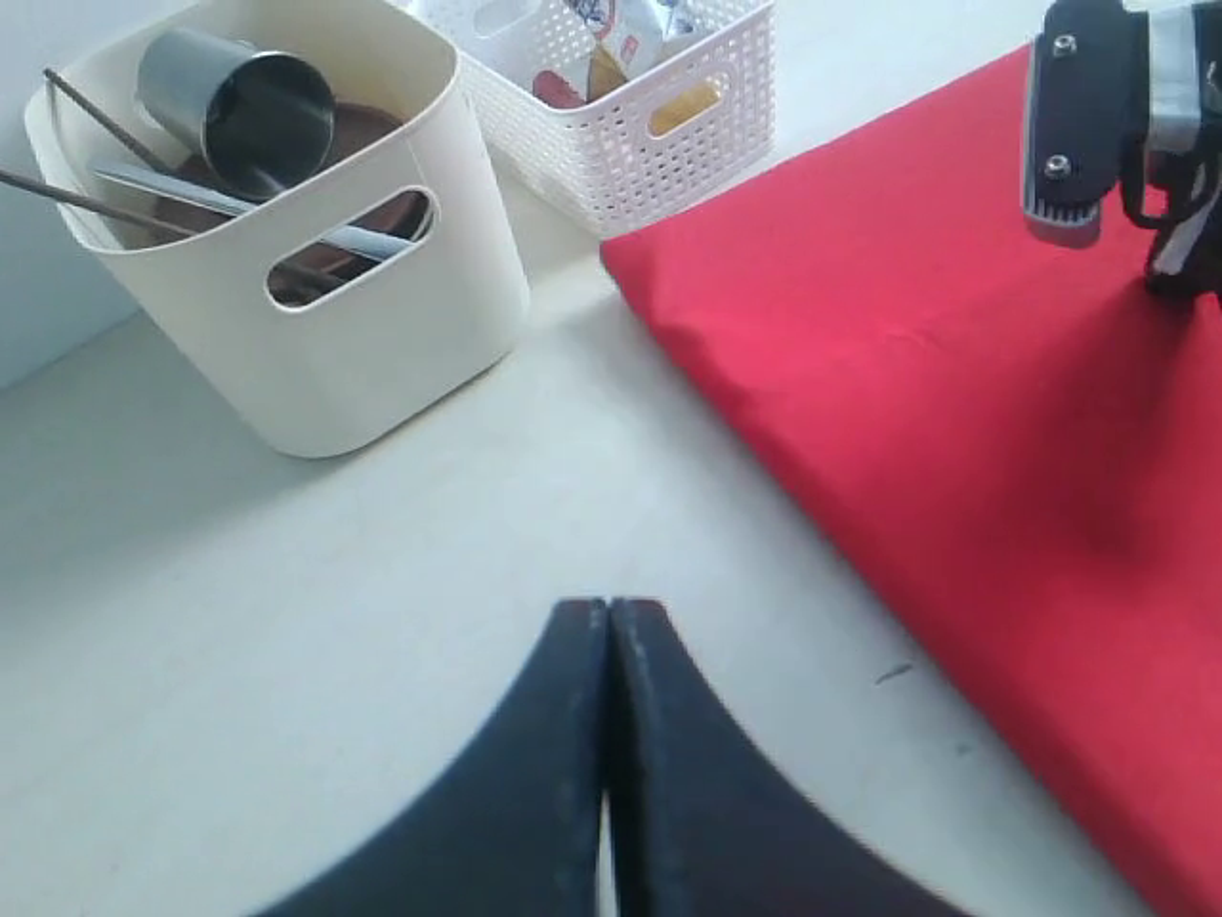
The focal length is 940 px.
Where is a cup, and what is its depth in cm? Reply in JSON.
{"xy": [252, 109], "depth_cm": 48.0}
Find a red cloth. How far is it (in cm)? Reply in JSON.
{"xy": [974, 400], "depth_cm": 38.8}
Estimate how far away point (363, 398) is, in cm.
43.8
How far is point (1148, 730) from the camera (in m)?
0.29
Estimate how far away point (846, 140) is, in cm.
52.5
